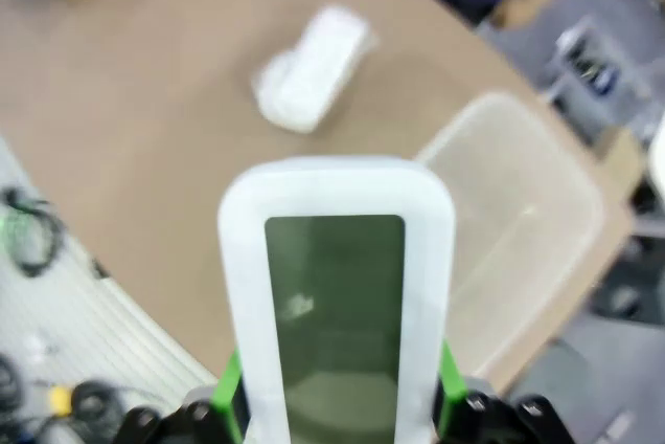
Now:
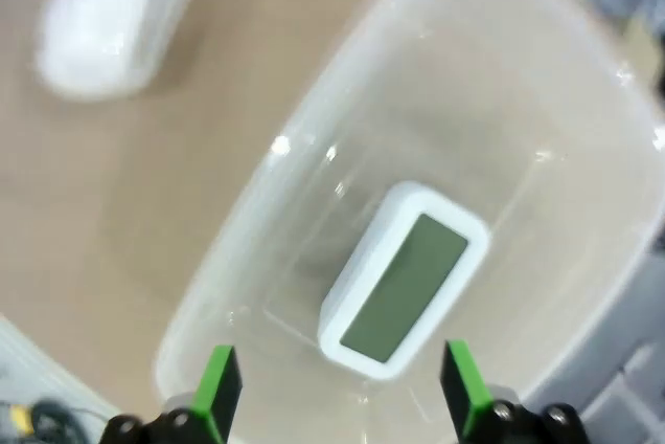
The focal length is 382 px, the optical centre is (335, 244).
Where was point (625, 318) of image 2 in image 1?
[604, 389]
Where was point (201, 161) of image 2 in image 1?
hidden
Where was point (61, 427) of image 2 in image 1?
[104, 406]
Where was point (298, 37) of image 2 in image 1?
[395, 122]
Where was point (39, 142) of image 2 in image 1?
[203, 149]
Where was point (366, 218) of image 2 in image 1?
hidden
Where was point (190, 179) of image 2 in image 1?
hidden
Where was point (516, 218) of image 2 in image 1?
[509, 243]
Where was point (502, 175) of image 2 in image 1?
[502, 216]
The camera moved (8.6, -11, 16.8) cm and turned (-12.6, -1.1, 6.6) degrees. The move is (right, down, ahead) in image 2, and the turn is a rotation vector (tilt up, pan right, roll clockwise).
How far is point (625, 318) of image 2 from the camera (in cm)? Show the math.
Same point in image 1: (604, 389)
Lens distortion: too large to triangulate
Depth ≈ 134.7 cm
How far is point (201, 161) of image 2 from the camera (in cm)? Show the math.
Same point in image 1: hidden, so can't triangulate
Depth ≈ 27.1 cm
